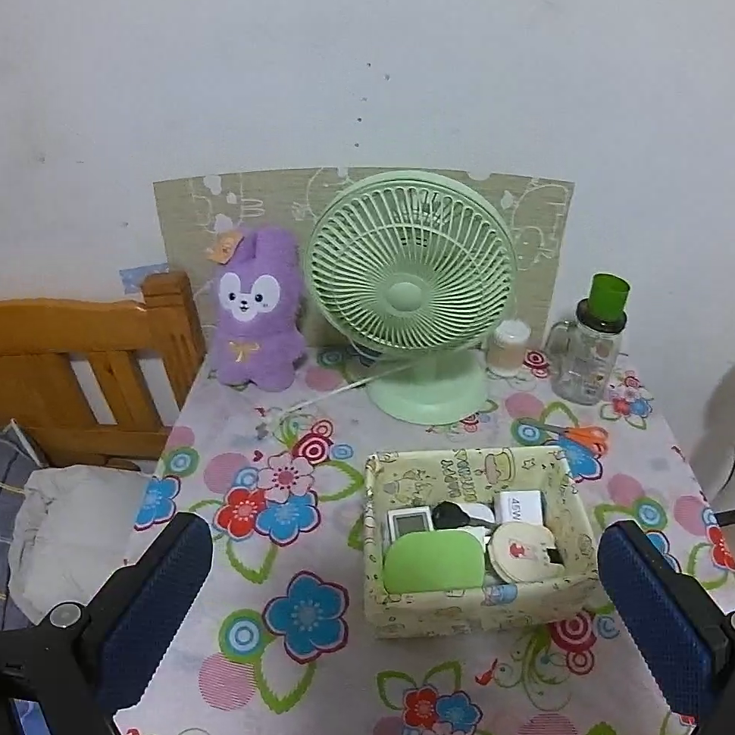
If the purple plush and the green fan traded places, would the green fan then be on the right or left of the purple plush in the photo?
Left
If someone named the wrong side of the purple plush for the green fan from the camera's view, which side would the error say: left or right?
Left
